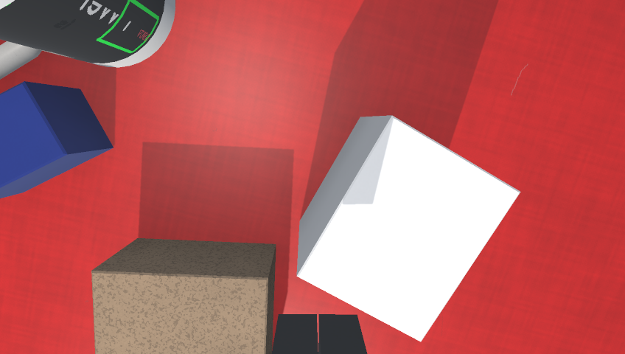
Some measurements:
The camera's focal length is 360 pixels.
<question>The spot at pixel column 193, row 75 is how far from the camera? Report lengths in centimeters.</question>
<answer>Approximately 20.1 cm.</answer>
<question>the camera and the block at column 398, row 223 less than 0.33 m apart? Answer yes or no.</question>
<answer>Yes</answer>
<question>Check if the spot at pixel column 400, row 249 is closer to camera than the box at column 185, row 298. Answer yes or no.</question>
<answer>Yes</answer>
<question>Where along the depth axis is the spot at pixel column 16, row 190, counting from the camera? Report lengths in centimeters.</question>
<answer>Around 19.2 cm.</answer>
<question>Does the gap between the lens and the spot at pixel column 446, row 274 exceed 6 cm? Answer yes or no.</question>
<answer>Yes</answer>
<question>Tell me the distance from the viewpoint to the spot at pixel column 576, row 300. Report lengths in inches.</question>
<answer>Maybe 8.9 in.</answer>
